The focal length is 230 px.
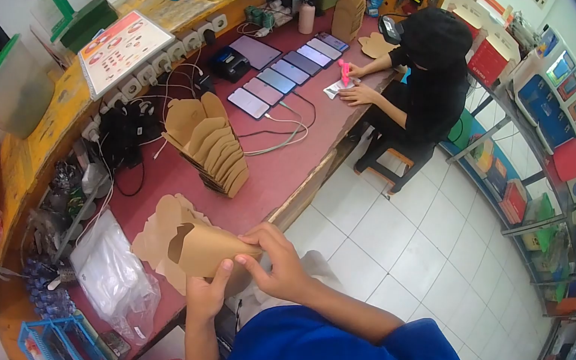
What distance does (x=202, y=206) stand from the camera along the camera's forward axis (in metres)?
0.695

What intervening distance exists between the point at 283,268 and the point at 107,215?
726mm

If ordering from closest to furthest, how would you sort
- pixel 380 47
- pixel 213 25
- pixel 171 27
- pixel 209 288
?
pixel 209 288
pixel 171 27
pixel 213 25
pixel 380 47

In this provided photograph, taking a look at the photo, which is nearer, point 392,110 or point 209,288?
point 209,288

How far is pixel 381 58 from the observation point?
84.9 centimetres

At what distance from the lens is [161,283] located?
60.4 cm

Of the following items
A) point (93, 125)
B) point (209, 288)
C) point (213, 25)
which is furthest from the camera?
point (213, 25)

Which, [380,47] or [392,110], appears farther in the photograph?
[380,47]

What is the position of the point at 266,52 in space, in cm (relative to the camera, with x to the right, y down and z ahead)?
(-8.6, -57.0, 91.4)

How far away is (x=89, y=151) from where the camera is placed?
648mm

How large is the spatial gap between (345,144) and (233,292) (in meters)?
1.225

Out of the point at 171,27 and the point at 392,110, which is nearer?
the point at 171,27

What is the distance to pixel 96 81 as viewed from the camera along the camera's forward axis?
35.3 cm

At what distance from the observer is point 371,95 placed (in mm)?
793

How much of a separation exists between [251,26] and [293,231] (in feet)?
3.931

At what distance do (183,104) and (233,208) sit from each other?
1.225 ft

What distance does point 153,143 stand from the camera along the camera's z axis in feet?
2.453

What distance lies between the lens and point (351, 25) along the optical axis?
82.6 centimetres

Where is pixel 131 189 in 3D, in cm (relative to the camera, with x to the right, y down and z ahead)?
(-55.4, 3.3, 68.6)

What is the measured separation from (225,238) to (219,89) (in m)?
0.660

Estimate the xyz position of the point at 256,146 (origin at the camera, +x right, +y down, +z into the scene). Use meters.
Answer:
(-0.104, -0.113, 0.766)

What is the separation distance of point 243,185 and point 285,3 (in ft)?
3.089

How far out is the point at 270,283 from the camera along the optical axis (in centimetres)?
30.2
